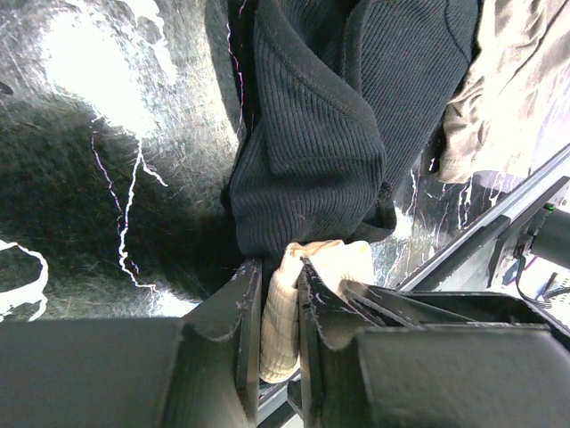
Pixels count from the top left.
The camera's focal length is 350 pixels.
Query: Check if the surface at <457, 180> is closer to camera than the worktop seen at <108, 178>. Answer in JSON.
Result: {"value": false}
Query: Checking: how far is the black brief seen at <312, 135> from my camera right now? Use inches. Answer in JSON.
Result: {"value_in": 5}
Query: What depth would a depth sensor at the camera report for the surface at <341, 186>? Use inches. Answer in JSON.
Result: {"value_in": 5}
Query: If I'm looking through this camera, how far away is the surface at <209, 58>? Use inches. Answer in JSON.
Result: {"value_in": 4}
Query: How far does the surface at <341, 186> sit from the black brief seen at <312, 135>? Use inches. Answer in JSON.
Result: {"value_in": 1}
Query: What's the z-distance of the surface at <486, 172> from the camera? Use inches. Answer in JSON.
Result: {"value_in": 11}
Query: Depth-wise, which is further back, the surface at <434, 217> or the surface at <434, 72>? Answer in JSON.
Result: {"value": "surface at <434, 217>"}
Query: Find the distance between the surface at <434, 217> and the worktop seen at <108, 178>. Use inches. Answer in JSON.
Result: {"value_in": 9}
